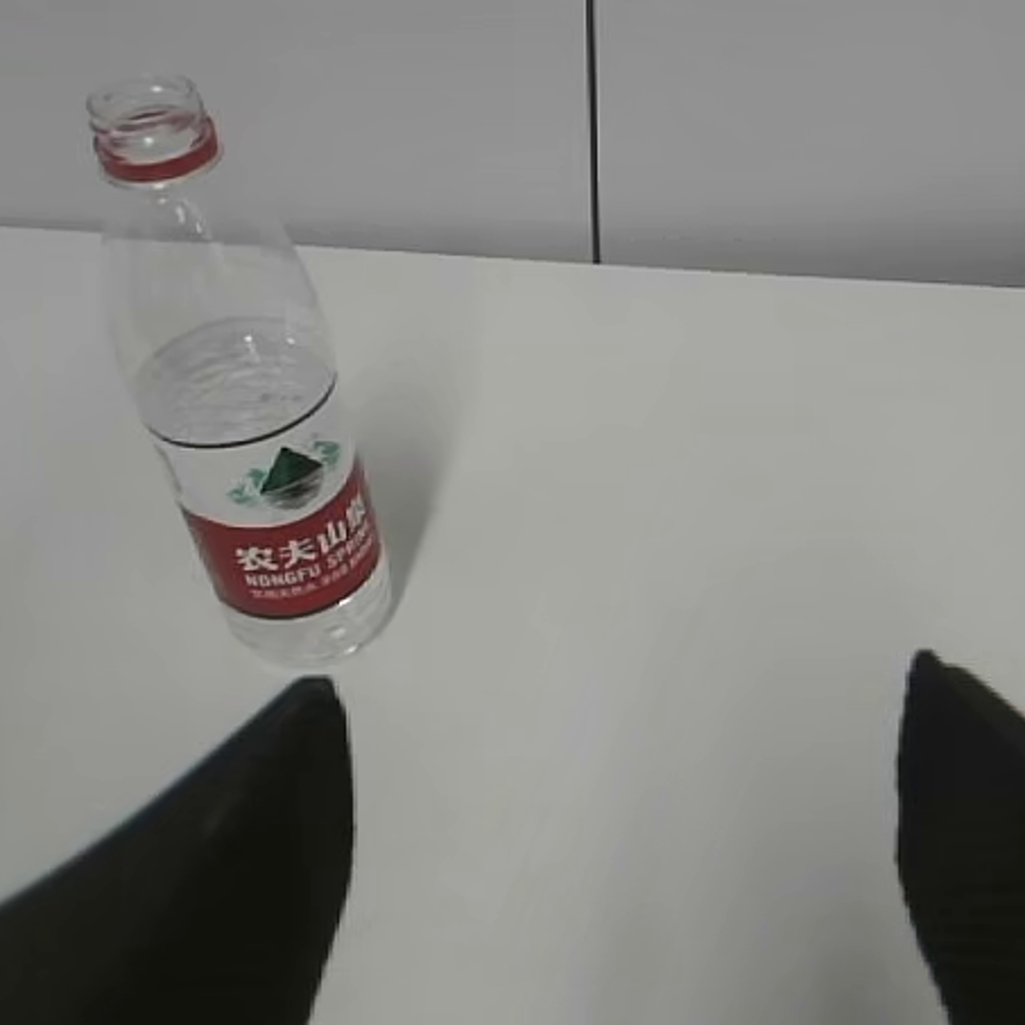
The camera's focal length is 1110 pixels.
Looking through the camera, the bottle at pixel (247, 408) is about 34.9 cm away.
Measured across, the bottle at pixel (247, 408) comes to 6.2 cm.
